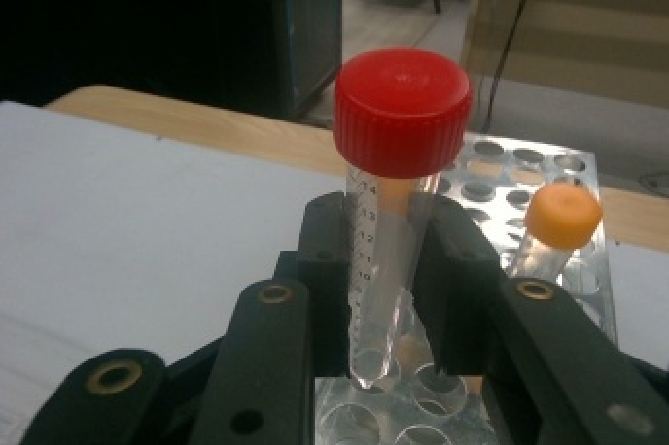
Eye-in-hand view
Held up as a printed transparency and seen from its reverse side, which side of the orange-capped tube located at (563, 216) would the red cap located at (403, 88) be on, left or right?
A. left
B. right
B
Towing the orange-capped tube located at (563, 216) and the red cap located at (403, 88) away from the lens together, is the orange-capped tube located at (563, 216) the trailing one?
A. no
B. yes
A
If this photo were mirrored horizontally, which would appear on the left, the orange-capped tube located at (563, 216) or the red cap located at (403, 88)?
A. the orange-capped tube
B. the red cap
A
